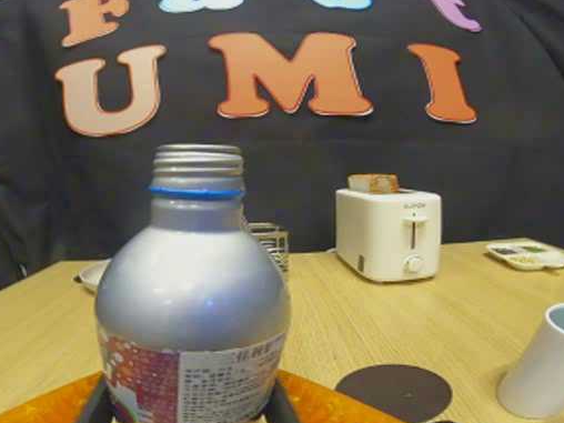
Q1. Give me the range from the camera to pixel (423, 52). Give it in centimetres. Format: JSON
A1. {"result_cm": 80.3}

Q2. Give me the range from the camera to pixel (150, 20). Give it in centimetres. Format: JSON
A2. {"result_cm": 76.5}

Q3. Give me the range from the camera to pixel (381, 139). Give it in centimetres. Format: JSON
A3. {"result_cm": 83.6}

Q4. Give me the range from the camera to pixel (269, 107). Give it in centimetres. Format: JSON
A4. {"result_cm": 81.7}

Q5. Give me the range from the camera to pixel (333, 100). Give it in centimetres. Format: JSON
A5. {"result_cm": 82.0}

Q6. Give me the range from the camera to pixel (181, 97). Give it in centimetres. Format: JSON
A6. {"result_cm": 80.3}

